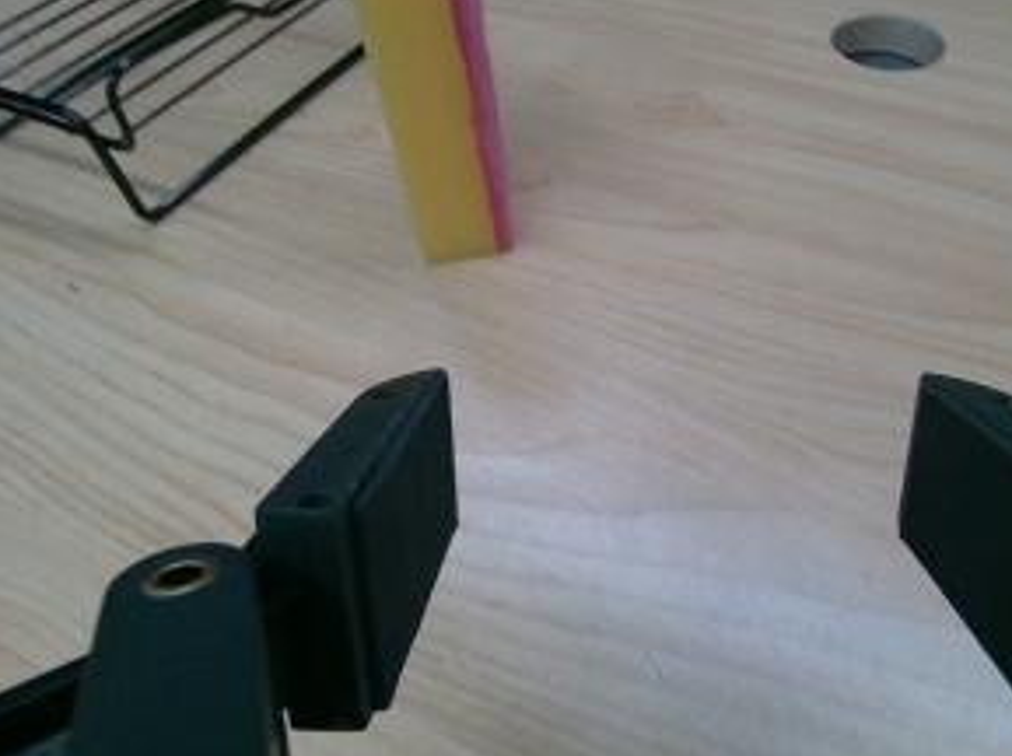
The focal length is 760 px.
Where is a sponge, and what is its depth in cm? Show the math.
Position in the image: (435, 152)
Edges: (386, 122), (496, 105)
Size in the image = √((496 - 386)² + (122 - 105)²) = 111 px
True size ≈ 3.2 cm
Depth = focal length × true size / size in the image = 760 × 3.2 / 111 = 21.9 cm
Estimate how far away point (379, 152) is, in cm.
30.1
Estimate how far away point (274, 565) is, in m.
0.07
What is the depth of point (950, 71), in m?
0.33
